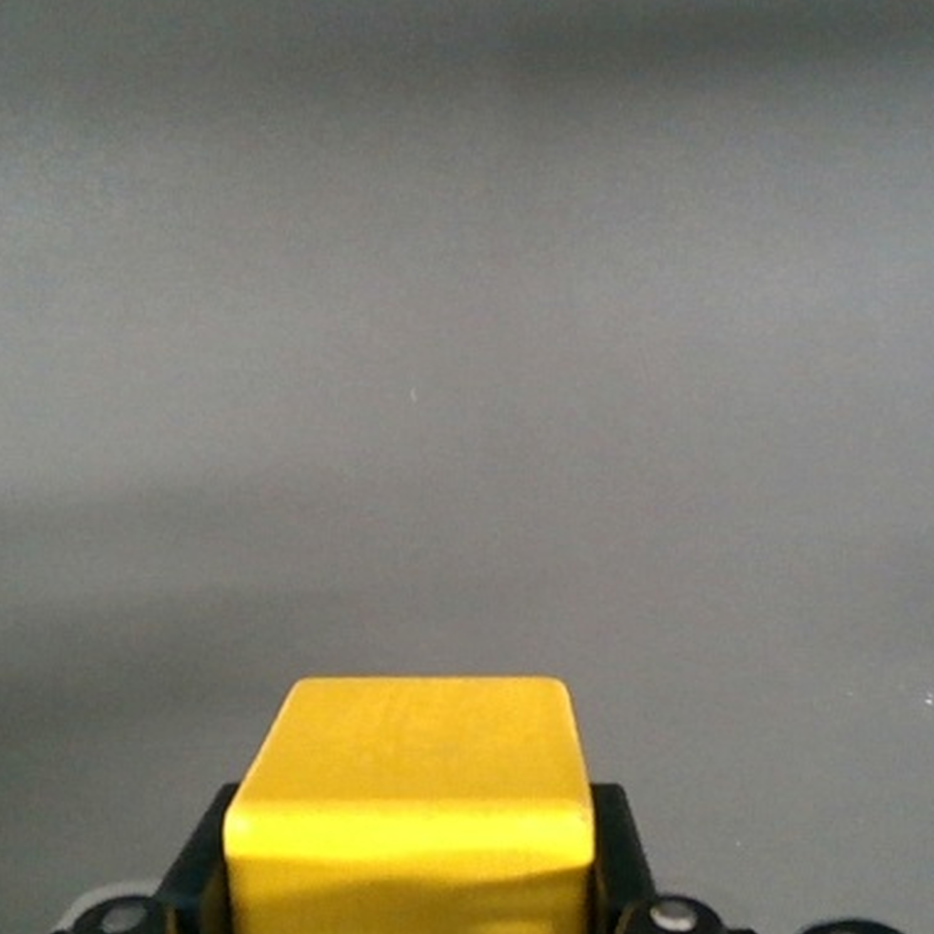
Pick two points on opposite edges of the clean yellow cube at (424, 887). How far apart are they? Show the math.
Real size ≈ 4.9 cm
Endpoints: (230, 887), (587, 887)
Apparent size = 587 − 230 = 357 px
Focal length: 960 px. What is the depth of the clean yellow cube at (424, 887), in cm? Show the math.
Distance from the camera = focal length × real size ÷ apparent size = 960 × 4.9 ÷ 357 = 13.2 cm
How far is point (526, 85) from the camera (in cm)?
42.6
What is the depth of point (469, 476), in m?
0.469
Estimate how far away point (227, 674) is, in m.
0.495
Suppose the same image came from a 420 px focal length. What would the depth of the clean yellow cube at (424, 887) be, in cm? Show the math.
Distance from the camera = focal length × real size ÷ apparent size = 420 × 4.9 ÷ 357 = 5.8 cm
